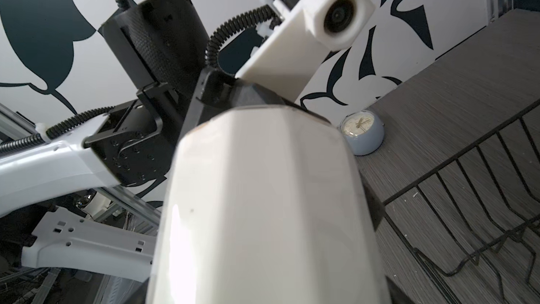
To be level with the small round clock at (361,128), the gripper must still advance 38.4 cm.
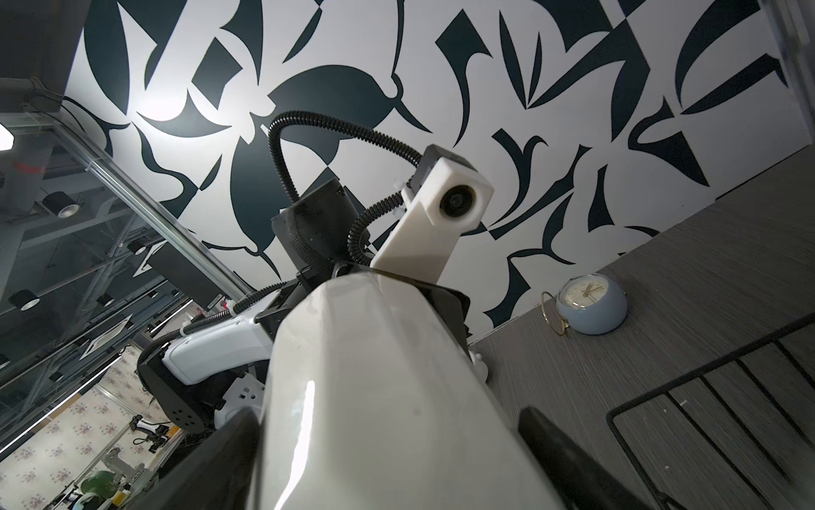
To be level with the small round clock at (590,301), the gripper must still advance 27.9 cm.
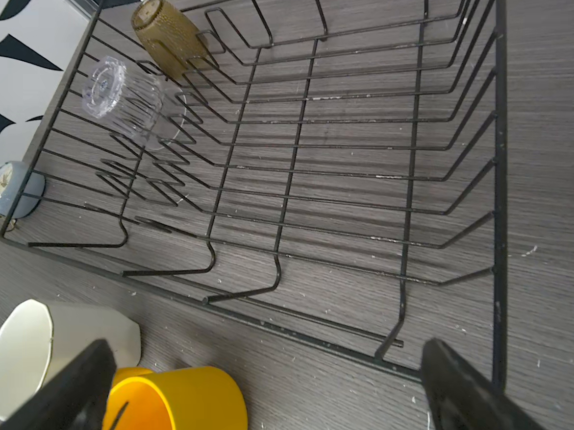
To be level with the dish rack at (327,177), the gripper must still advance 22.7 cm.
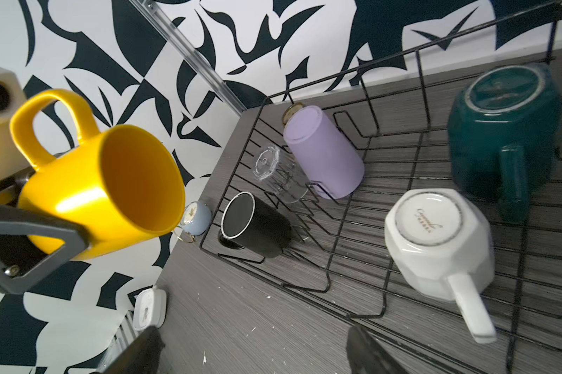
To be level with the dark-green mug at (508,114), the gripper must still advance 13.8 cm.
